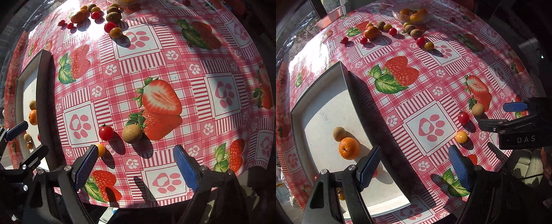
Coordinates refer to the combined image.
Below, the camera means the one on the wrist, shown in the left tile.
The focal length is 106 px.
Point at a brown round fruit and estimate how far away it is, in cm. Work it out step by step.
Location: (131, 135)
Opposite edges: (122, 137), (142, 129)
Apparent size = √((142 − 122)² + (137 − 129)²) = 22 px
Real size ≈ 2.8 cm
Depth = focal length × real size ÷ apparent size = 106 × 2.8 ÷ 22 = 13.5 cm
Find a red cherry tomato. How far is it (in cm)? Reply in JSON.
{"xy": [106, 133], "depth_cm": 13.7}
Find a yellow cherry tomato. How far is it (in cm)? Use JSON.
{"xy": [101, 150], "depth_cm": 14.8}
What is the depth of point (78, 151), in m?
0.17
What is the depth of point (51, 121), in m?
0.18
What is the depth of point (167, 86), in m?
0.14
